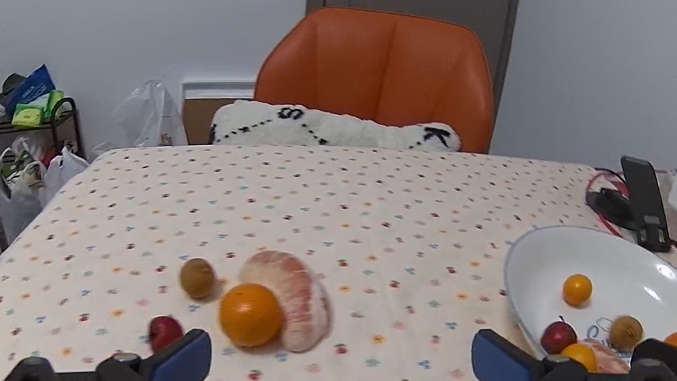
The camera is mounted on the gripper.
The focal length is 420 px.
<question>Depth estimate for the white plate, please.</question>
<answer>30.6 centimeters</answer>
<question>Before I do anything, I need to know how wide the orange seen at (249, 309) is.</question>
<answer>3.7 centimeters</answer>
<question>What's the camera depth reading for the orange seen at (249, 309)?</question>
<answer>23.6 centimeters</answer>
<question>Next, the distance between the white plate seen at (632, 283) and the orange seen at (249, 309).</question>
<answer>31.5 centimeters</answer>
